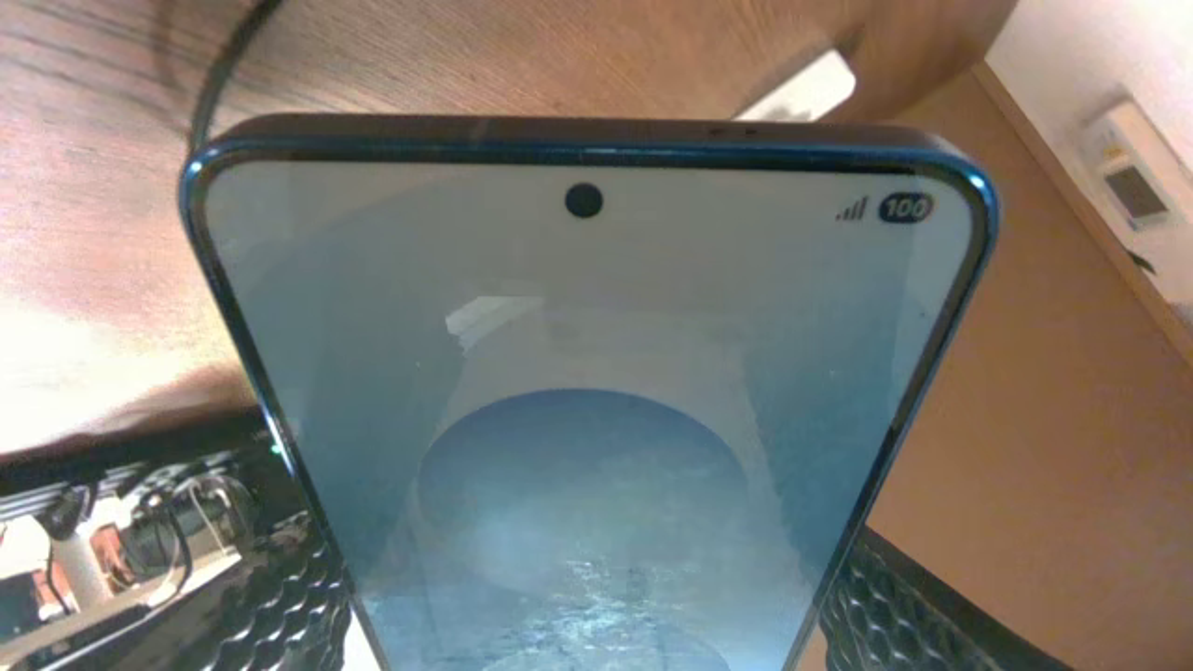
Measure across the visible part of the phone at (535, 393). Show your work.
Actual size ≈ 8.0 cm
Endpoints: (255, 390), (917, 399)
Size in pixels = sqrt((917 - 255)^2 + (399 - 390)^2) = 662 px
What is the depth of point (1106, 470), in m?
0.725
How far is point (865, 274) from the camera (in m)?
0.061
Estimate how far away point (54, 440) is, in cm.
37.2
